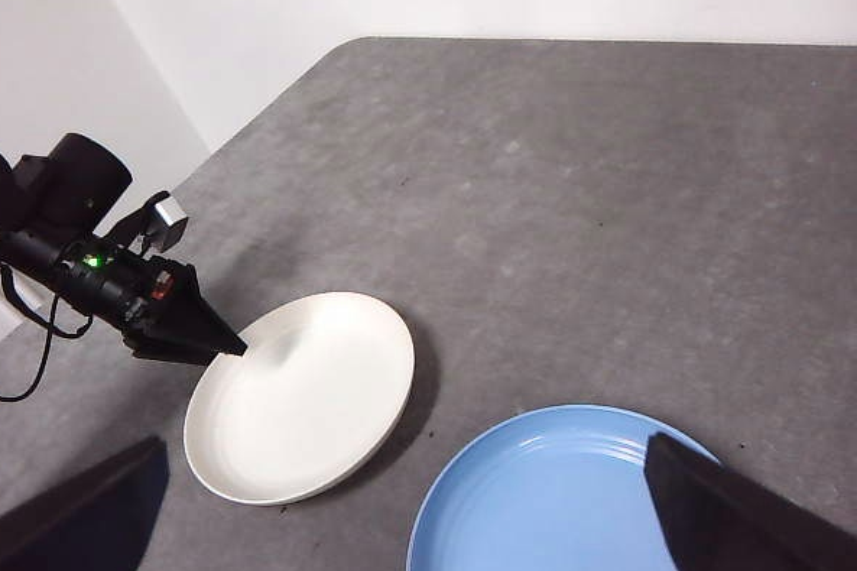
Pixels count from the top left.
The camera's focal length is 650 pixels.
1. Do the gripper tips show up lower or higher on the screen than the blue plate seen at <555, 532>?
Higher
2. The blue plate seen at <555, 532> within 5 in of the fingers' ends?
No
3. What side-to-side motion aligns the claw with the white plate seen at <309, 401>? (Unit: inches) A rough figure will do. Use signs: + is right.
-3
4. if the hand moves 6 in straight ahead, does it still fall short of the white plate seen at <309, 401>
Yes
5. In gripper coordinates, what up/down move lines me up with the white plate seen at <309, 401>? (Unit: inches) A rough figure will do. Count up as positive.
-8
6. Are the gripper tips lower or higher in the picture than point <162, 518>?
Higher
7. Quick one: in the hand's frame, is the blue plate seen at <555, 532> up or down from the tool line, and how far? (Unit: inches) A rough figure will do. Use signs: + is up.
-8
